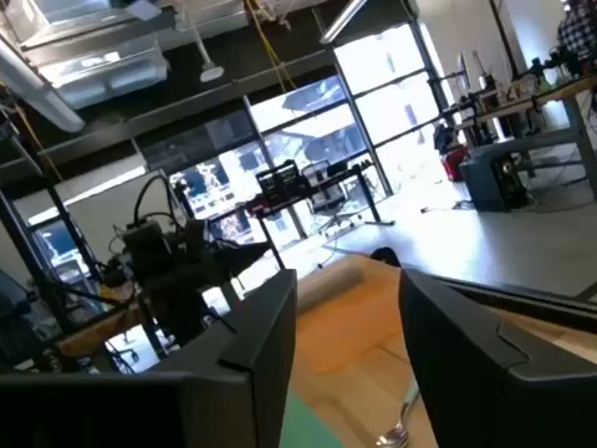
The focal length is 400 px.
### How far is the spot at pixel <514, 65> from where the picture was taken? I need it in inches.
Somewhere near 140.0 in.

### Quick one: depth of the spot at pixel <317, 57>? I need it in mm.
Its depth is about 4783 mm.

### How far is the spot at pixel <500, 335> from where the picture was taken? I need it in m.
The depth is 0.067 m.

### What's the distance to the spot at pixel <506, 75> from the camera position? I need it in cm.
The spot at pixel <506, 75> sits about 363.7 cm away.

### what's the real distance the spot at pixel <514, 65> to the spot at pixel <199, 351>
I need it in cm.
Roughly 426.9 cm.

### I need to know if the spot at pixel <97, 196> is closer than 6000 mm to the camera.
yes

